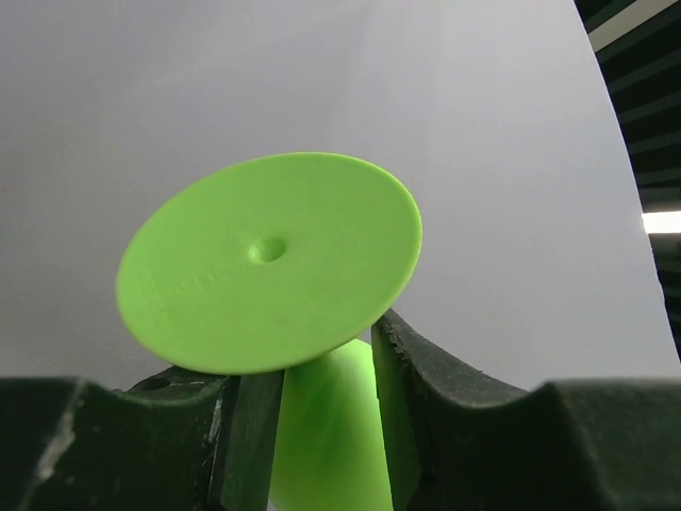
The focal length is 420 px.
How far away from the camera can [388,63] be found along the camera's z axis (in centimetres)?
54.9

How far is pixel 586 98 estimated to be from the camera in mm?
557

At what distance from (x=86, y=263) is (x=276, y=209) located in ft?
1.740

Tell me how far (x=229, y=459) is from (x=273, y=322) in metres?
0.030

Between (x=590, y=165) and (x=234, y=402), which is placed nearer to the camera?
(x=234, y=402)

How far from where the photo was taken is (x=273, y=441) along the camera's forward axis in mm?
122

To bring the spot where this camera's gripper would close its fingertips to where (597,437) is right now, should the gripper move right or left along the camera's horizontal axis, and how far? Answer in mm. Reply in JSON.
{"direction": "right", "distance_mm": 22}

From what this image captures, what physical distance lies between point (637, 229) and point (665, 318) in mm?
143

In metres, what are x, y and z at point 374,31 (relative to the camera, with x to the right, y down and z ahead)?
(0.054, -0.300, 0.548)

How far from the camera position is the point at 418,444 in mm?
69

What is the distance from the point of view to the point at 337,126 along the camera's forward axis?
21.62 inches

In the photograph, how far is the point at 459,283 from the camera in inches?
22.67

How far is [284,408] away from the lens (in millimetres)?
139

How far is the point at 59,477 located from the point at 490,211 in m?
0.590

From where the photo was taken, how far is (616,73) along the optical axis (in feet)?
6.247

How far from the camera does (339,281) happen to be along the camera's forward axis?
9.9 centimetres

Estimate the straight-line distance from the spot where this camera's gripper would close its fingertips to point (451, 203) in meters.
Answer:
0.455

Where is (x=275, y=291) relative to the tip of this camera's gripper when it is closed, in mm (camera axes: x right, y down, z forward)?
(-12, -11, -50)

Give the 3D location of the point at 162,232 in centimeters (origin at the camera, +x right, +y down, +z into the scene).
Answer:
(-4.8, -0.7, 11.8)

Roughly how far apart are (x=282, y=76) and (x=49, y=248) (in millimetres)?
382

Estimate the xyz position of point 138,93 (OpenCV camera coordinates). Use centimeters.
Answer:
(-25.5, -21.7, 54.2)

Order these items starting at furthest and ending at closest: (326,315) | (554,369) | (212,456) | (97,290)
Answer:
1. (554,369)
2. (97,290)
3. (326,315)
4. (212,456)

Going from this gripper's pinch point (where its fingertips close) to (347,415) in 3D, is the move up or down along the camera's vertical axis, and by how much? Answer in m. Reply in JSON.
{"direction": "down", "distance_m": 0.033}

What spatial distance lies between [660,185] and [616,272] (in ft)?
5.908

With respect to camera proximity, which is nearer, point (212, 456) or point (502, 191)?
point (212, 456)

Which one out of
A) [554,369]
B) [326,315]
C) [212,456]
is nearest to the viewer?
[212,456]
